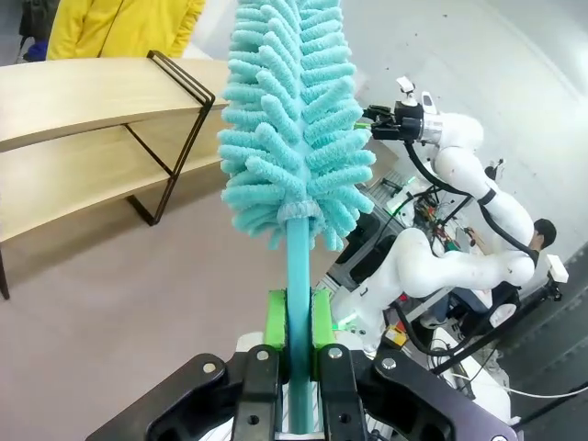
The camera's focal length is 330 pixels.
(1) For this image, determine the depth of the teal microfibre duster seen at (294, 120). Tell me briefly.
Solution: Around 0.138 meters.
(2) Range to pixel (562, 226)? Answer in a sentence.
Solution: I'd say 2.850 meters.
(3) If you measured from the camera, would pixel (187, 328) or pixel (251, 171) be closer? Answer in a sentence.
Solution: The nearer one is pixel (251, 171).
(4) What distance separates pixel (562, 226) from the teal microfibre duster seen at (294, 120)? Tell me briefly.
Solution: 4.022 meters or so.
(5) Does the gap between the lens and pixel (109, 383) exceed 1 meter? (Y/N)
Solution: N
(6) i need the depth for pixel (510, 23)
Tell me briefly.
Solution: About 2.346 meters from the camera.
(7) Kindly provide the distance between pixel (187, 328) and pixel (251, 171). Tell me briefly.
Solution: Roughly 0.602 meters in a straight line.
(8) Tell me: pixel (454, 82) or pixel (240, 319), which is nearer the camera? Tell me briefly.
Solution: Pixel (240, 319), it seems.
